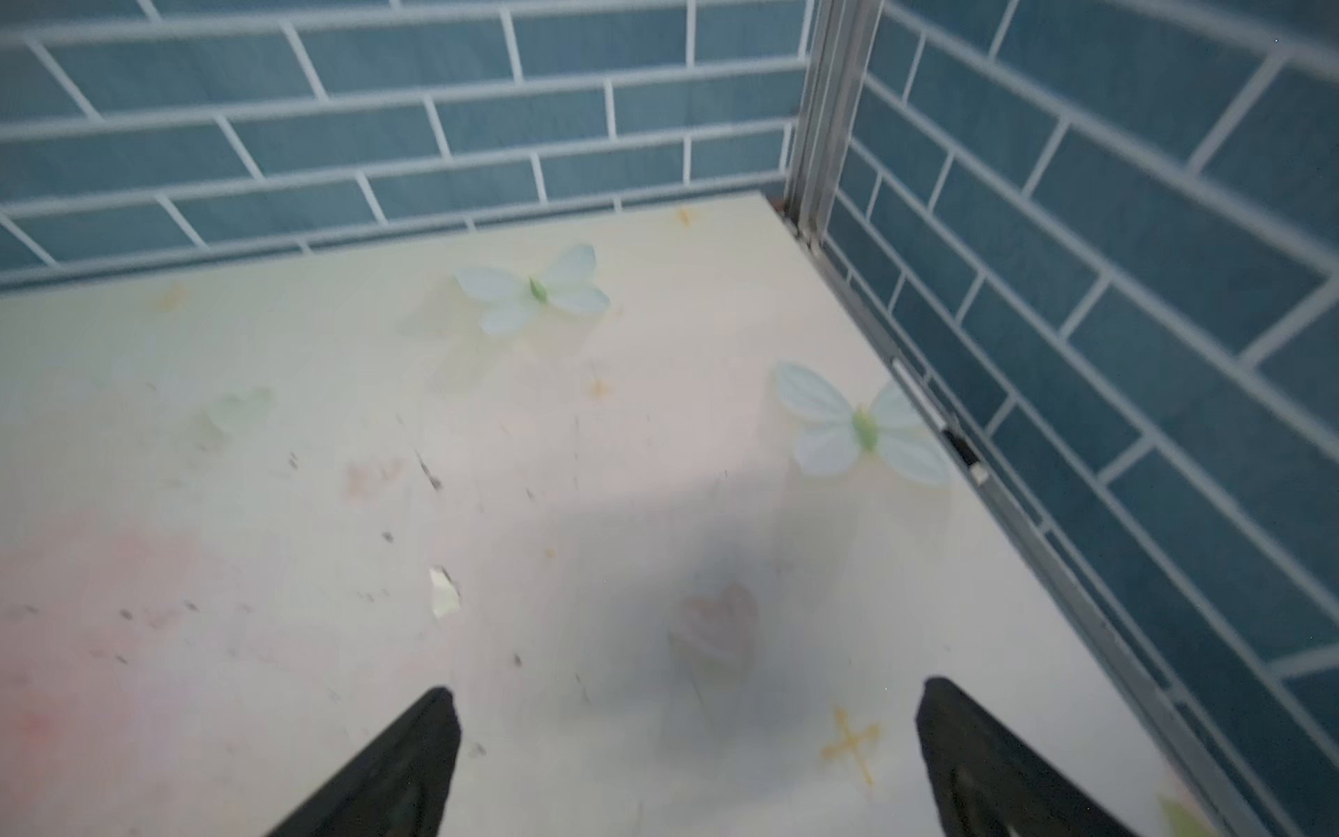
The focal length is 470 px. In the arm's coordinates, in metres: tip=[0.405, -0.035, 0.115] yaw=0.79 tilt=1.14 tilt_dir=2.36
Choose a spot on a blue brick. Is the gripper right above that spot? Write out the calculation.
Blue brick: at (1206, 266)
Spot straight below the gripper: (669, 761)
Error right in the picture ≈ 0.225 m
Error up in the picture ≈ 0.157 m
Picture right, in the arm's axes = (cos(yaw), sin(yaw)) = (cos(0.79), sin(0.79)) = (0.704, 0.710)
Picture up, in the arm's axes = (-sin(yaw), cos(yaw)) = (-0.710, 0.704)
Move = error right × picture right + error up × picture up = 0.225 × (0.704, 0.710) + 0.157 × (-0.710, 0.704) = (0.047, 0.270) m
Goal = tip + move = (0.405, -0.035) + (0.047, 0.270) = (0.452, 0.235) m
Distance to move = √(0.047² + 0.270²) = 0.274 m
Lined up (within 0.02 m)? 0.274 ≥ 0.02, so no
